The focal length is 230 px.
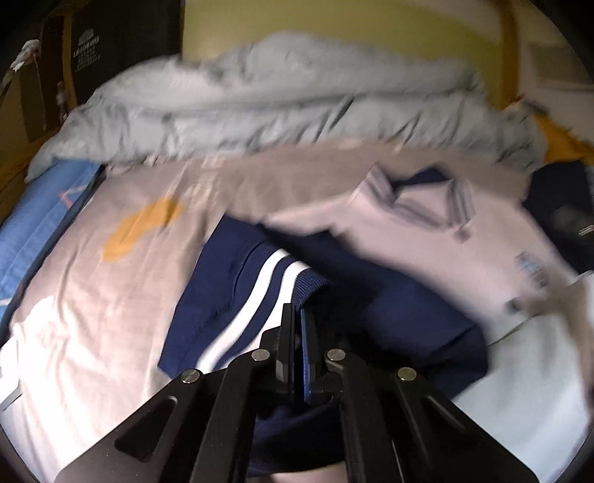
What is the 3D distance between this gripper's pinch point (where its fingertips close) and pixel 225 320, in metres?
0.05

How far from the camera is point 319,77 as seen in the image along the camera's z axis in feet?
1.14

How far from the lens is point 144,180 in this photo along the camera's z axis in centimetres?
38.3

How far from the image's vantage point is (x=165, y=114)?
0.38m

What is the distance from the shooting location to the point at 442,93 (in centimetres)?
40.4

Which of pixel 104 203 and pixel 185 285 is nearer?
pixel 185 285

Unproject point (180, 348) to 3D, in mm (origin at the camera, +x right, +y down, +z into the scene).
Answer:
(-80, 68, 132)

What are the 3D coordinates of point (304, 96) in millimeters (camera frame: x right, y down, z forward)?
(16, -298, 372)

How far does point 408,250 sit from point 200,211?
0.861 ft

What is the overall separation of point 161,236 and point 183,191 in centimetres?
10.5

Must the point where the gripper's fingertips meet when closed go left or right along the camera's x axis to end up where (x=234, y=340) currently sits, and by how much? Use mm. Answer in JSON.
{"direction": "left", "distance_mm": 39}

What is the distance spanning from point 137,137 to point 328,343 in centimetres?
58.4

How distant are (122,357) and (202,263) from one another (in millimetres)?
113

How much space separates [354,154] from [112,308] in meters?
0.44

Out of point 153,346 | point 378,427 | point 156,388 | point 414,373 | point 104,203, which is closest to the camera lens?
point 378,427

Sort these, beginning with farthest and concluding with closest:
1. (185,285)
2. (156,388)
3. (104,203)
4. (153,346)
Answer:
(104,203) → (185,285) → (153,346) → (156,388)

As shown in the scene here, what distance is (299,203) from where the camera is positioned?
30.1 centimetres

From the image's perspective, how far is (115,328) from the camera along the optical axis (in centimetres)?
15.2

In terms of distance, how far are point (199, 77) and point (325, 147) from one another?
29.9cm

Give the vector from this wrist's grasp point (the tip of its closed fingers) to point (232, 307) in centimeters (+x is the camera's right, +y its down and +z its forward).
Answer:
(-4.4, 0.5, 2.0)

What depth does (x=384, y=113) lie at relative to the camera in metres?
0.39

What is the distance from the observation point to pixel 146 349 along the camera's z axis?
14.2cm

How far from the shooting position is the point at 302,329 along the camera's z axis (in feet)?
0.30

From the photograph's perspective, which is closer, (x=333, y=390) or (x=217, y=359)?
(x=333, y=390)

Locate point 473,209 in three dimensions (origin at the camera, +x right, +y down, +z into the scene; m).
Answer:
(0.267, -0.061, 0.266)

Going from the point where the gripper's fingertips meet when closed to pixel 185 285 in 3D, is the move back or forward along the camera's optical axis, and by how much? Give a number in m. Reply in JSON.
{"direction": "forward", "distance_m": 0.064}

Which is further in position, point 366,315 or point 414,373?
point 366,315
